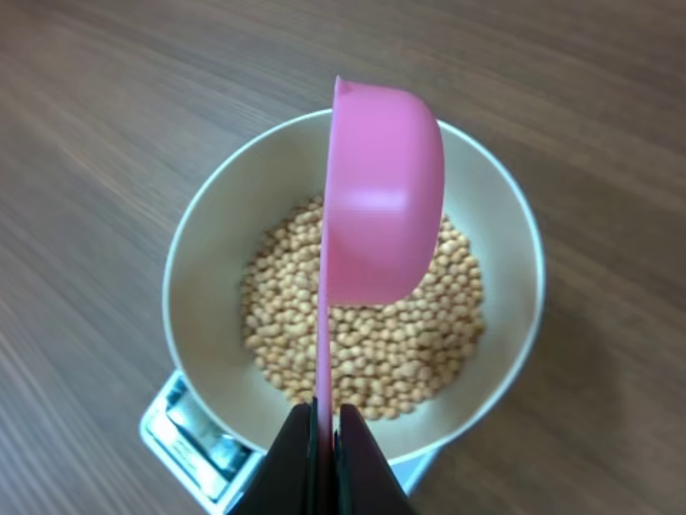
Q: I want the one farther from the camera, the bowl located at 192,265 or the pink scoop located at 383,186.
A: bowl
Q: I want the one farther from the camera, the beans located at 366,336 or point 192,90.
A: point 192,90
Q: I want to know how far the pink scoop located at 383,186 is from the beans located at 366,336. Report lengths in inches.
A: 5.8
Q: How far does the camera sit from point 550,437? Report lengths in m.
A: 0.253
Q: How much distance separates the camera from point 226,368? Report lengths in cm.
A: 22.7
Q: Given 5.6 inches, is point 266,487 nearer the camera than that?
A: Yes.
